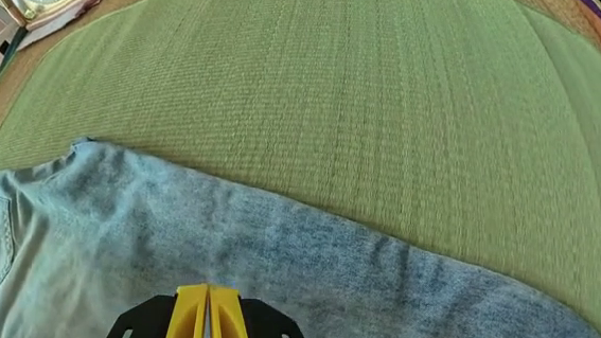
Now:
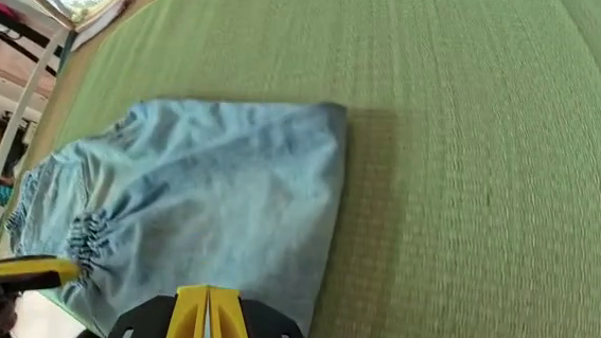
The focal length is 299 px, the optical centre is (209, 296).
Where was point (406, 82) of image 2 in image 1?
[426, 189]
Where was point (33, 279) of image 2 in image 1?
moved
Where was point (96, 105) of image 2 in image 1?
[34, 123]
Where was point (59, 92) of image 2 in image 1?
out of view
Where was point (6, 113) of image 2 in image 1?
out of view
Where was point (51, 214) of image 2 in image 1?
out of view
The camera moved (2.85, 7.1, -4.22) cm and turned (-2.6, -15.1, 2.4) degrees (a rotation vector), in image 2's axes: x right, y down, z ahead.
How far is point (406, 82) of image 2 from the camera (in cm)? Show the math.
In image 1: (426, 189)
Lens distortion: too large to triangulate
Estimated depth ≈ 15.0 cm
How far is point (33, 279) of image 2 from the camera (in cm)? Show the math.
In image 1: it moved, so can't triangulate
Estimated depth ≈ 25.5 cm
